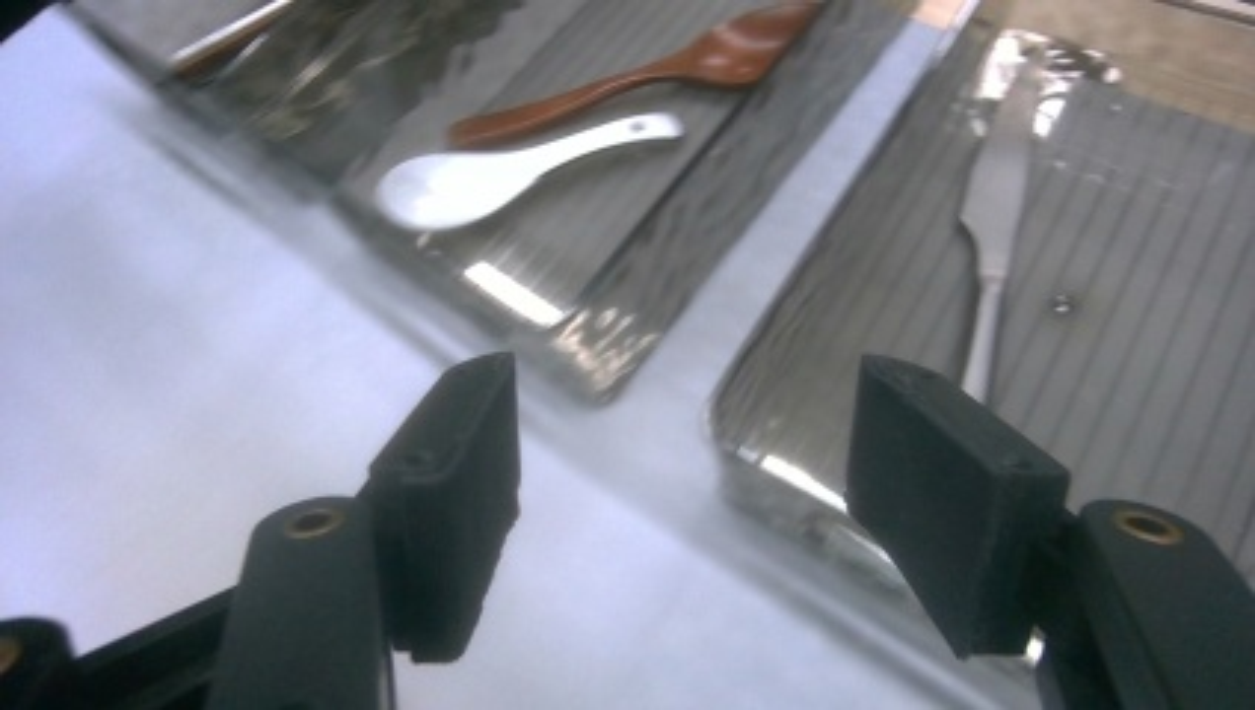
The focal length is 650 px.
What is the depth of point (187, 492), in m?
0.263
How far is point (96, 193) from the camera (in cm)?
34.1
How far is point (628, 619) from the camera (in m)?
0.219
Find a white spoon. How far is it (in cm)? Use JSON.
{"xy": [442, 190], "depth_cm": 28.0}
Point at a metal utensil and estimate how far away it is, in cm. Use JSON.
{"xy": [1004, 158], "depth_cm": 26.6}
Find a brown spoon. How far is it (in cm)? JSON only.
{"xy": [729, 57], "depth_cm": 28.7}
